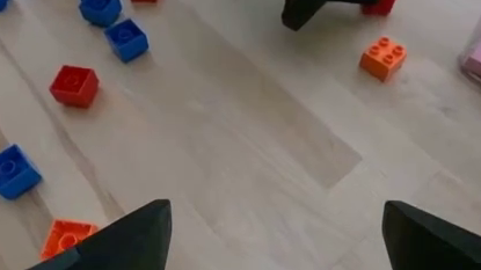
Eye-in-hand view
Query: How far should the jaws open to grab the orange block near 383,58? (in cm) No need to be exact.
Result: 4 centimeters.
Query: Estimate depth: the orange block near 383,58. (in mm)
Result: 365 millimeters.
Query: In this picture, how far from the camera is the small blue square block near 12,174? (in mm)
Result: 308 millimeters.
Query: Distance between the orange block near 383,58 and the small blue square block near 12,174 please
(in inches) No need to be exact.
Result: 14 inches.
